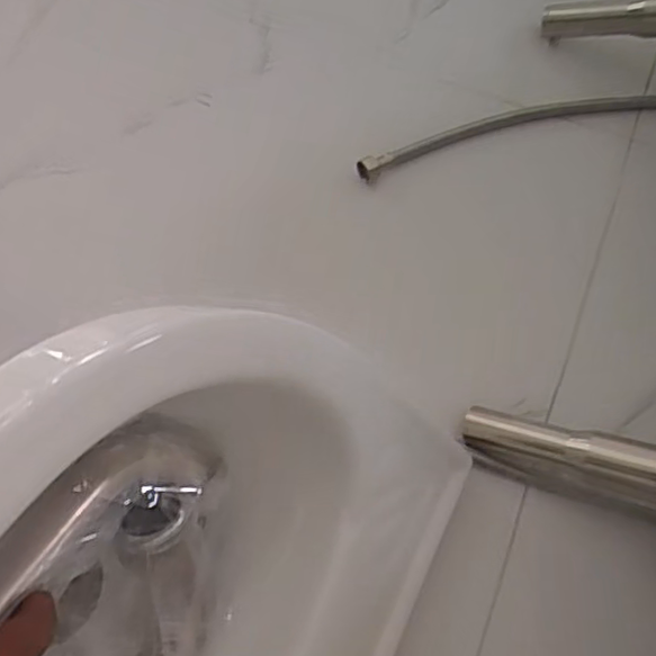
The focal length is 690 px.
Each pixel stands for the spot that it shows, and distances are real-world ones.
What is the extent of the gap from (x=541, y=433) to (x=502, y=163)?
0.873 feet

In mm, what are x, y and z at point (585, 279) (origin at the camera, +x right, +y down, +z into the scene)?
(234, -44, 630)

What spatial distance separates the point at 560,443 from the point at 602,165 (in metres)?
0.293

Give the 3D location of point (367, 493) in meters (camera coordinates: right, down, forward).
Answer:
(0.025, 0.103, 0.434)

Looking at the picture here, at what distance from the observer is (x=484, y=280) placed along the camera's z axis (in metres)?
0.635

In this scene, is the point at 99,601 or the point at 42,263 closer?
the point at 99,601

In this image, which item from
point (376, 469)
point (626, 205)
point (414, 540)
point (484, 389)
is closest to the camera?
point (376, 469)

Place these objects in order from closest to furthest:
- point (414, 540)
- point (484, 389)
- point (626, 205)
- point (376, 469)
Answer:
point (376, 469) → point (414, 540) → point (484, 389) → point (626, 205)

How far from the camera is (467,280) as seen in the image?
637 mm

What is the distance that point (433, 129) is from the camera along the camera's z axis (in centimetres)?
65.2

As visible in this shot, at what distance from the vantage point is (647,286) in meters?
0.627

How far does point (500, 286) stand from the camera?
635mm

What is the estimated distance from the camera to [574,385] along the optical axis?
0.594m

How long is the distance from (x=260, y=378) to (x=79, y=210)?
40.4cm

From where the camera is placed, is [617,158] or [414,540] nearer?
[414,540]

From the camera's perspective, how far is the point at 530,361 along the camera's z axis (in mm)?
599

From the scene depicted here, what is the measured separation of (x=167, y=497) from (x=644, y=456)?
32.1 centimetres

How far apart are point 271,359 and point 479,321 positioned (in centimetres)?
32.6

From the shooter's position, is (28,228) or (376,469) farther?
(28,228)

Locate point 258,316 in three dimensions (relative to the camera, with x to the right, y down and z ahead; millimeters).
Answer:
(-34, -5, 336)

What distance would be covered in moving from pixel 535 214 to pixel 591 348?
13.3cm

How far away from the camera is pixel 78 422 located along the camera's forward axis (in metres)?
0.266

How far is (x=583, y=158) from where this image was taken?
659 millimetres
